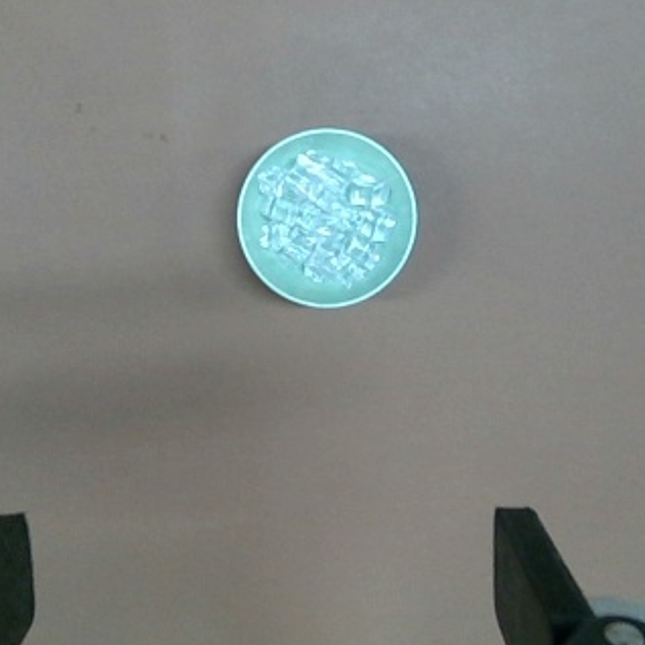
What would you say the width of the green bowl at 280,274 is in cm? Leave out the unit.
13.7
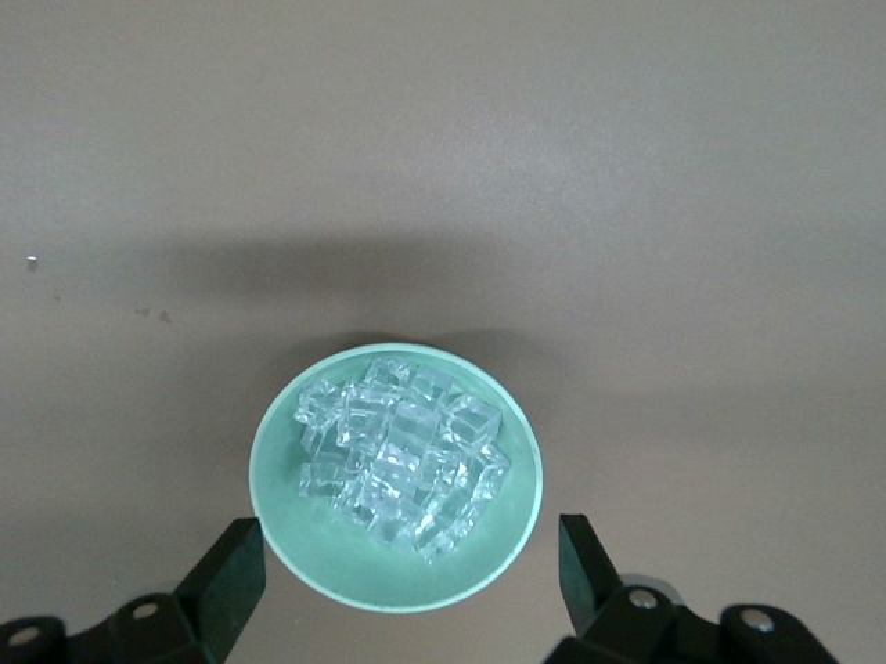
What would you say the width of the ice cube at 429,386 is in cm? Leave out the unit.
1.9
